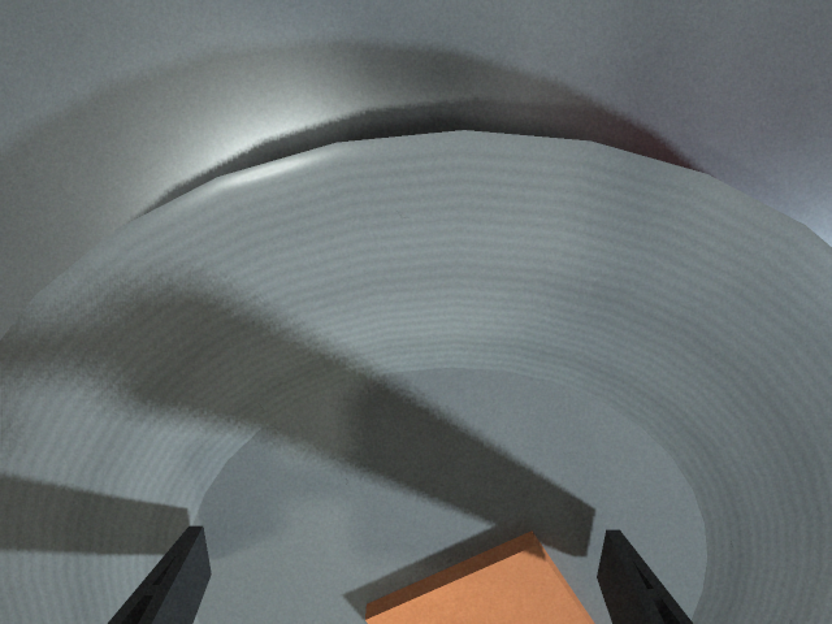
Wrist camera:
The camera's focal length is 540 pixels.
Vertically, in the tool's frame, how far is it from the tool tip's line to the plate at pixel 427,386? Answer in centimeters. -> 4.9 cm up
What planar move lines the claw up with the surface at 592,94, no forward motion? Answer in centimeters. -> 3.8 cm to the right, then 11.4 cm up
In this wrist-cam shot, should you move up or down to point straight at the surface at 437,116? -> Up
Homework: in the wrist camera image, how far above or below the gripper axis is the surface at 486,83? Answer in centimeters. -> 11.6 cm up
How much more forward travel do the fingers need to be level with the surface at 486,83? Answer in centimeters. -> 0.8 cm
How far sideways must you move the gripper to be aligned with the plate at pixel 427,386? Answer in centimeters. -> 0.6 cm to the right
